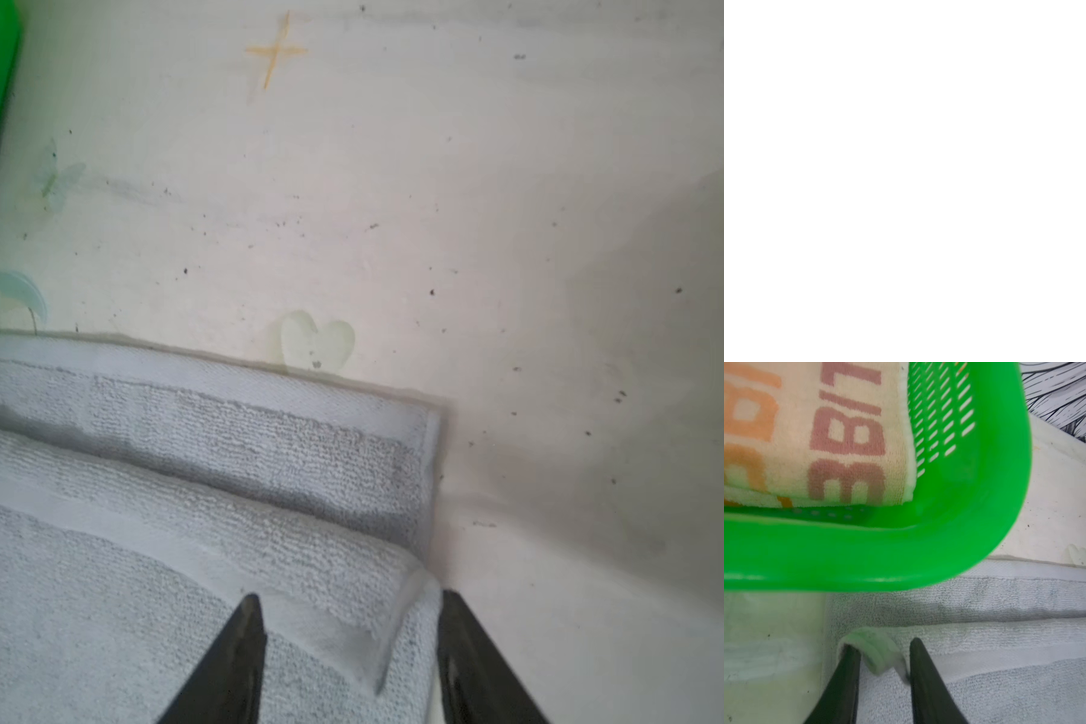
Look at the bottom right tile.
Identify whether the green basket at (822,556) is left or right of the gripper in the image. Left.
